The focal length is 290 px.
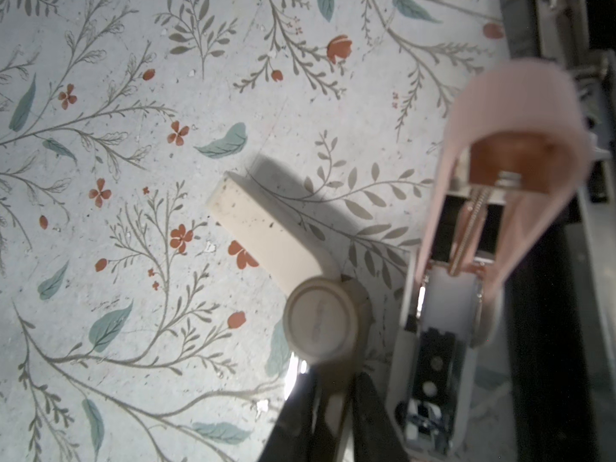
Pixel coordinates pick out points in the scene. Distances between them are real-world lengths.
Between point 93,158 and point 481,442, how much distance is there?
219mm

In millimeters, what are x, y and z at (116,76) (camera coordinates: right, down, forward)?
(-105, -80, 168)

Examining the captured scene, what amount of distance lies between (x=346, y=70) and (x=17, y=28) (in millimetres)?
224

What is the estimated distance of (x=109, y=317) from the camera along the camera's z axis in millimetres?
156

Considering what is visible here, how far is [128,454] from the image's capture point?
14.6 cm

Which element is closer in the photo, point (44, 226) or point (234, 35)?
point (234, 35)

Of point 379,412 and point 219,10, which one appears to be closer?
point 379,412

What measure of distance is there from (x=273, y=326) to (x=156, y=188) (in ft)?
0.291

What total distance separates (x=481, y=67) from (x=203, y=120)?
0.126 m

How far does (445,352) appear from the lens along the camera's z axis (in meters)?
0.085

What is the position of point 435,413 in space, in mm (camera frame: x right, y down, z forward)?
(38, 50, 83)

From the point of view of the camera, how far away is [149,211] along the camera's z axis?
0.154 meters

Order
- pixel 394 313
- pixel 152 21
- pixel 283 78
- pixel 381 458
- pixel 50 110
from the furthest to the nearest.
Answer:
1. pixel 50 110
2. pixel 152 21
3. pixel 283 78
4. pixel 394 313
5. pixel 381 458

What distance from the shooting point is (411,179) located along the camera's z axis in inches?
4.41

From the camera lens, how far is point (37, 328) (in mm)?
172

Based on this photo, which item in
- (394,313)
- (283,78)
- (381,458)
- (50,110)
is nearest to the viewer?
(381,458)

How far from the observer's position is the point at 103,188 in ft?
0.541

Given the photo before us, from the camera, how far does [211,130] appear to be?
0.477ft

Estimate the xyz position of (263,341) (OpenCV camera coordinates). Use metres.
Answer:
(-0.019, 0.045, 0.128)

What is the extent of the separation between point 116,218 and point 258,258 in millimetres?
94

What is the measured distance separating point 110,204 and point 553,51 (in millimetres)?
198

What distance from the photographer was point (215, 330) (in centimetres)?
13.6

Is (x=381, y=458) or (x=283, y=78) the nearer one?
(x=381, y=458)
